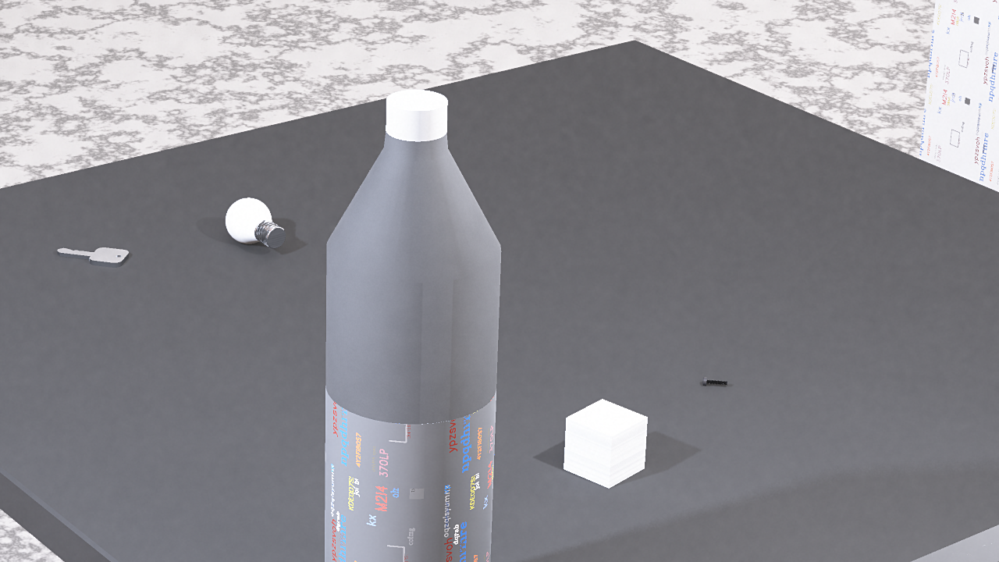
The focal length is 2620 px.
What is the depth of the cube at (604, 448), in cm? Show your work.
Physical size ≈ 5.3 cm
Edge pixels: (602, 484), (607, 401)
Apparent size = sqrt((607 - 602)^2 + (484 - 401)^2) = 83 px
Distance = focal length * physical size / apparent size = 2620 * 5.3 / 83 = 167.3 cm
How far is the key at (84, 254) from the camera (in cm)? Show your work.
Physical size ≈ 5.2 cm
Edge pixels: (57, 251), (127, 259)
Apparent size = sqrt((127 - 57)^2 + (259 - 251)^2) = 70 px
Distance = focal length * physical size / apparent size = 2620 * 5.2 / 70 = 194.6 cm
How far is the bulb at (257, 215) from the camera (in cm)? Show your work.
Physical size ≈ 3.1 cm
Edge pixels: (252, 243), (260, 201)
Apparent size = sqrt((260 - 252)^2 + (243 - 201)^2) = 43 px
Distance = focal length * physical size / apparent size = 2620 * 3.1 / 43 = 188.9 cm
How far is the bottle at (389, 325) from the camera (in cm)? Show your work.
Physical size ≈ 8.6 cm
Edge pixels: (326, 325), (498, 326)
Apparent size = sqrt((498 - 326)^2 + (326 - 325)^2) = 172 px
Distance = focal length * physical size / apparent size = 2620 * 8.6 / 172 = 131.0 cm
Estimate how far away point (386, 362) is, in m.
1.299
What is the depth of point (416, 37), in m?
4.882
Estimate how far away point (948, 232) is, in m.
1.962
